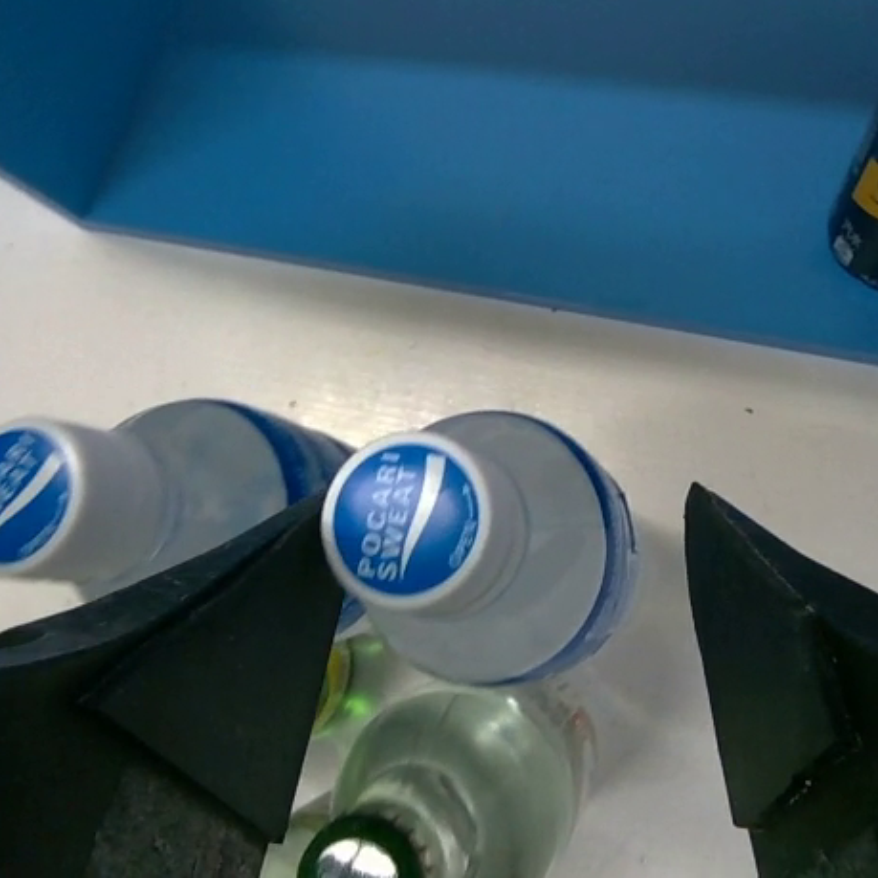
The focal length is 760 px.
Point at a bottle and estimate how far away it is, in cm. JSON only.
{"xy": [481, 538], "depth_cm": 11.5}
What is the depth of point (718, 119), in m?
0.341
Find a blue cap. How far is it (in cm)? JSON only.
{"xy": [14, 484], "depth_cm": 13.2}
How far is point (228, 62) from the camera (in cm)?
39.9
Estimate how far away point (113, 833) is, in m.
0.073
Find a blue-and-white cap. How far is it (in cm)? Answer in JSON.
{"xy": [421, 519], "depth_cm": 11.7}
